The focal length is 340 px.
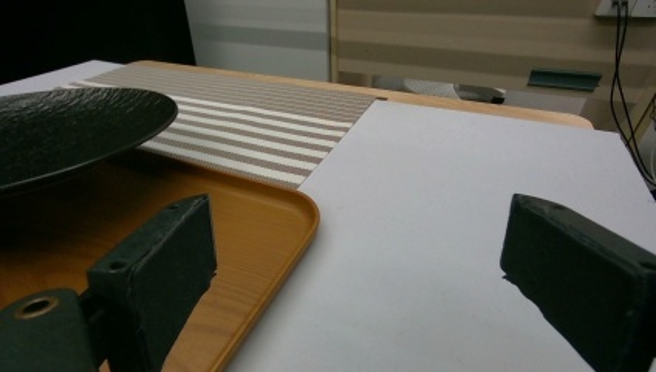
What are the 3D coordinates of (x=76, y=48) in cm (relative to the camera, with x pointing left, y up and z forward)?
(81.8, 44.5, 108.8)

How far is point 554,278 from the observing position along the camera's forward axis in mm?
78

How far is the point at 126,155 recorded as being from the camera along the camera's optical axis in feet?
1.019

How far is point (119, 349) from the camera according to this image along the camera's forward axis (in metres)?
0.063

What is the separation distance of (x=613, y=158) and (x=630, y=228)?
0.104 m

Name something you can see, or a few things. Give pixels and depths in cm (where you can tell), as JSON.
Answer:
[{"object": "tray", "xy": [256, 225], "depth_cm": 23.4}, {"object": "plate", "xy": [70, 129]}]

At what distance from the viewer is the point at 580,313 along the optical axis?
0.071 metres

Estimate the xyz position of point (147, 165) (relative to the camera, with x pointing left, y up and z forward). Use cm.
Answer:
(16.1, 1.8, 30.0)

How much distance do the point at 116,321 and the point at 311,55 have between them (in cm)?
156.7

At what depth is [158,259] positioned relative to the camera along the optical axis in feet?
0.226

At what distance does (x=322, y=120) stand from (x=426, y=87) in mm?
1643

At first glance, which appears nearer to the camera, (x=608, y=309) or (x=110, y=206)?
(x=608, y=309)

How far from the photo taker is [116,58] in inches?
47.81

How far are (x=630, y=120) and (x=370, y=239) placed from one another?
4.695ft

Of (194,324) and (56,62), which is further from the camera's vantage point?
(56,62)

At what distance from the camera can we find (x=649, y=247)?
0.214 m

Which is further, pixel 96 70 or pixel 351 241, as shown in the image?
pixel 96 70

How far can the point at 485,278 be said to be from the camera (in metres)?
0.196
